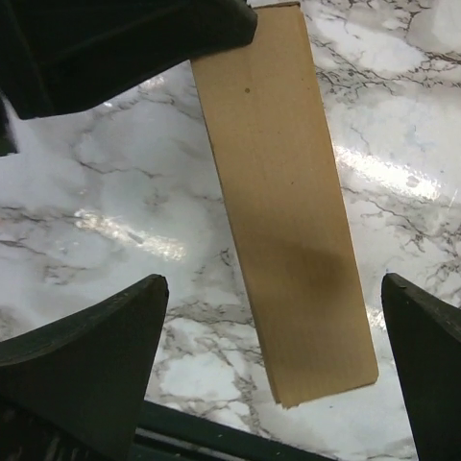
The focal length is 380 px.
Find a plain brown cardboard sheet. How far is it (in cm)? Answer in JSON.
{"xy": [258, 90], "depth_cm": 15.4}
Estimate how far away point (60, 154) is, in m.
0.244
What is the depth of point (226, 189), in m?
0.158
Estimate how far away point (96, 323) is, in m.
0.096
